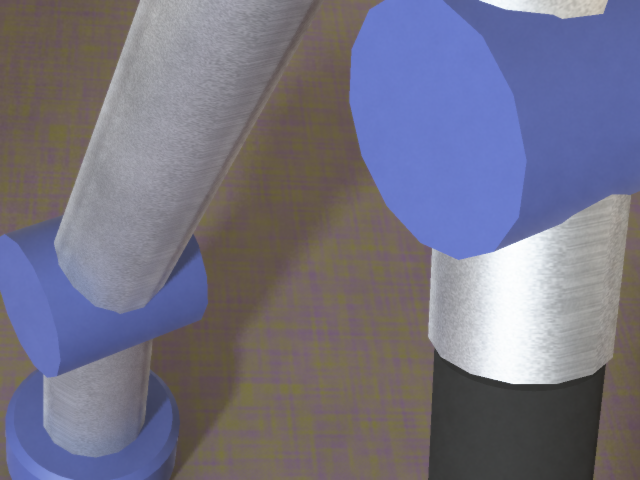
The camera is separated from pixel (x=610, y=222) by 30.9 cm.
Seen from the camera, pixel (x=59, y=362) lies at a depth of 52.4 cm.
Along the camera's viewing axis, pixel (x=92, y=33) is 89.4 cm out.
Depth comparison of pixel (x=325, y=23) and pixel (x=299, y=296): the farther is pixel (x=325, y=23).
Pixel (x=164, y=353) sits 70.5 cm from the camera.
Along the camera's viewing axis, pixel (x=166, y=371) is 69.6 cm out.
